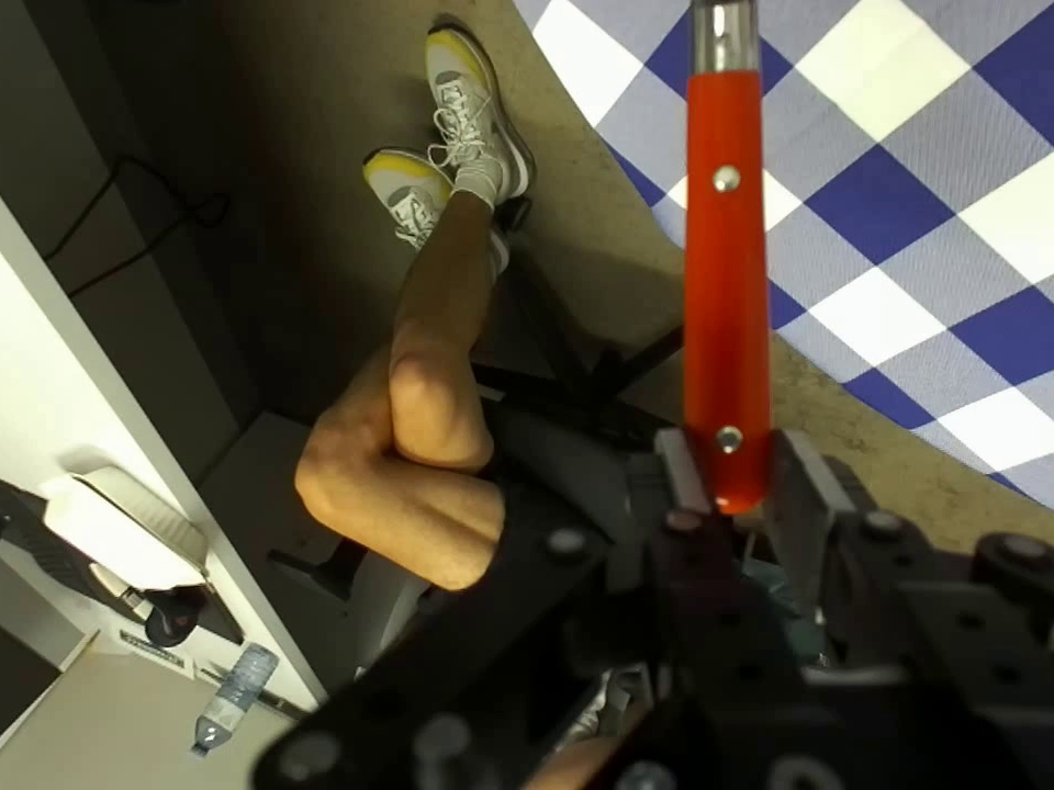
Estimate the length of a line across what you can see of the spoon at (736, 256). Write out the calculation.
Actual size ≈ 1.6 cm
Edges: (686, 257), (766, 256)
Apparent size = √((766 − 686)² + (257 − 256)²) = 80 px
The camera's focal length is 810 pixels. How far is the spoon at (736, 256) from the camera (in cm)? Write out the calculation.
Distance from the camera = focal length × actual size / apparent size = 810 × 1.6 / 80 = 16.2 cm
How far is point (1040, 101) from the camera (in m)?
0.275
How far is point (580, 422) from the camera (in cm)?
125.8
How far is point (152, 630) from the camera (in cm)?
137.8
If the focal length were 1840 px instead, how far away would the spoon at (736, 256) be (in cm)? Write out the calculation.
Distance from the camera = focal length × actual size / apparent size = 1840 × 1.6 / 80 = 36.8 cm
